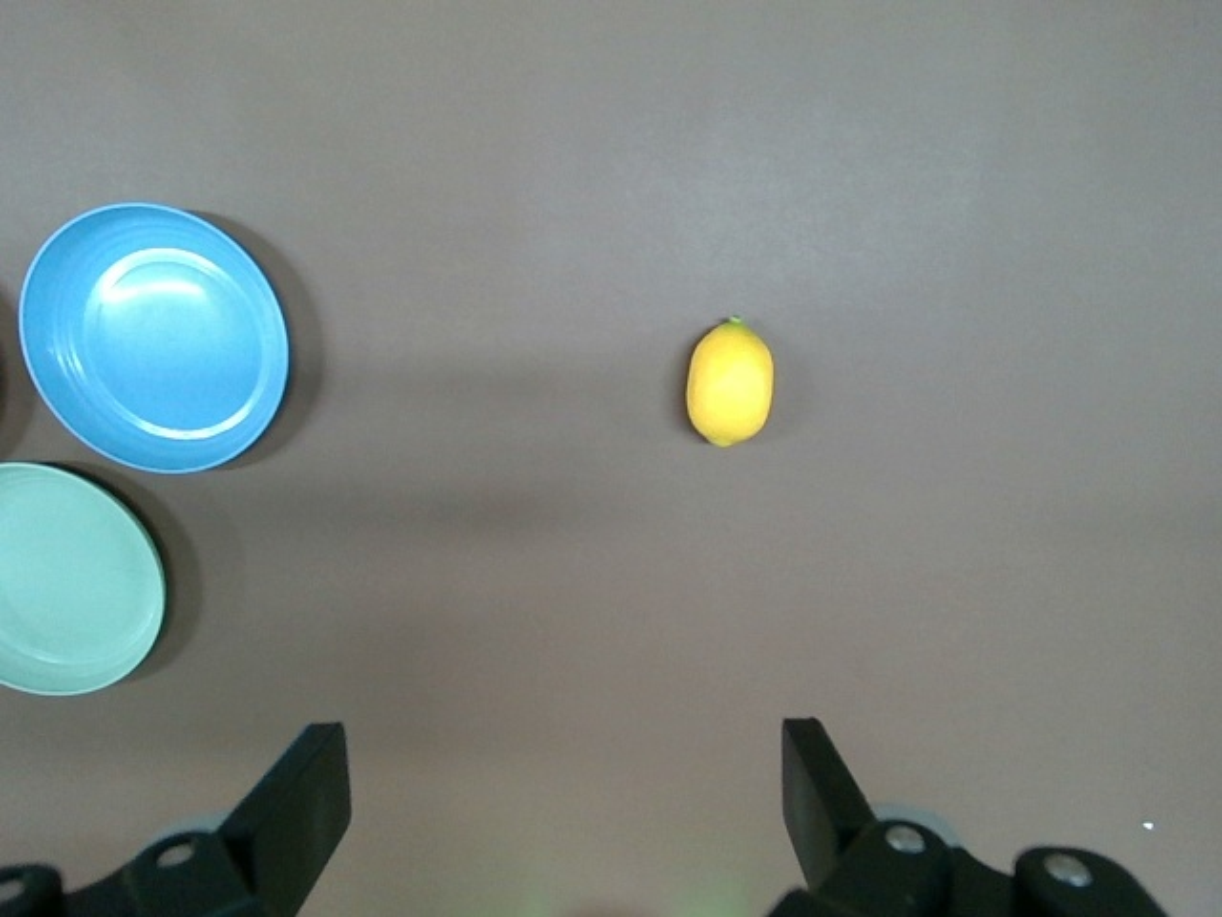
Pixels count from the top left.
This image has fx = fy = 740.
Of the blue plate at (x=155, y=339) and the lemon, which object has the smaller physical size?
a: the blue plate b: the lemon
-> b
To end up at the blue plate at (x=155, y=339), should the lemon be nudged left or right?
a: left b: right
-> a
